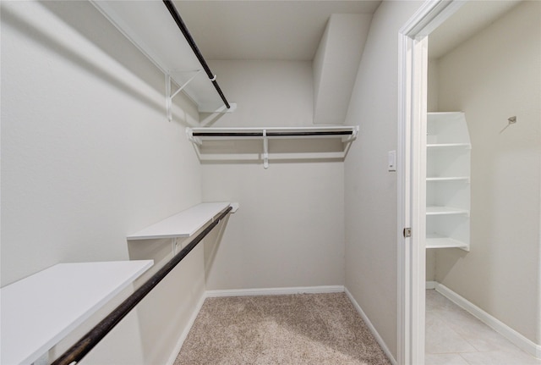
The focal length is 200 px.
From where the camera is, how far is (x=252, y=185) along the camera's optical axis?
2141 millimetres

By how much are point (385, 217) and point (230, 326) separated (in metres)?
1.53

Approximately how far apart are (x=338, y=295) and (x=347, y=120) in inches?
70.8

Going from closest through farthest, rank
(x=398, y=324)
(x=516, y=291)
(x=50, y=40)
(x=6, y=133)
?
(x=6, y=133) < (x=50, y=40) < (x=398, y=324) < (x=516, y=291)

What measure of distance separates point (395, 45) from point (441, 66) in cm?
139

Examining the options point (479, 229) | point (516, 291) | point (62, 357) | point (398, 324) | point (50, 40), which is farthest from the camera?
point (479, 229)

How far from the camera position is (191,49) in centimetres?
113

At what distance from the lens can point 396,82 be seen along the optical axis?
1237 millimetres

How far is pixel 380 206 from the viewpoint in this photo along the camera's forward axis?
1442 mm

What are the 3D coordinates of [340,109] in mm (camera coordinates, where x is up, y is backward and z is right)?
(723, -1993, 693)

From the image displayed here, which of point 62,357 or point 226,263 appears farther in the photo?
point 226,263

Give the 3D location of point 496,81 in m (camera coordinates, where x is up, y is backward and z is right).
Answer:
(0.82, -1.63, 1.84)

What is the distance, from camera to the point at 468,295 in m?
1.86

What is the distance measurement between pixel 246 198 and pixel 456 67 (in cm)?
245

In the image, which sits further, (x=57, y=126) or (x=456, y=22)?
(x=456, y=22)

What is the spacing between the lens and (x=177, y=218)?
1.33 metres

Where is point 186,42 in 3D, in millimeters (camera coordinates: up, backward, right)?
(758, -1090, -457)

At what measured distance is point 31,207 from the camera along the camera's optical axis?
0.58m

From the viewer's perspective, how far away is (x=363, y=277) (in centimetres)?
175

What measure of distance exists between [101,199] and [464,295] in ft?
9.59

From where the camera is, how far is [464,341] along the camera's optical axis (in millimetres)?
1512

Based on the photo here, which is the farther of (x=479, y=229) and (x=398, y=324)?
(x=479, y=229)

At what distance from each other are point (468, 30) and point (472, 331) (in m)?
2.50
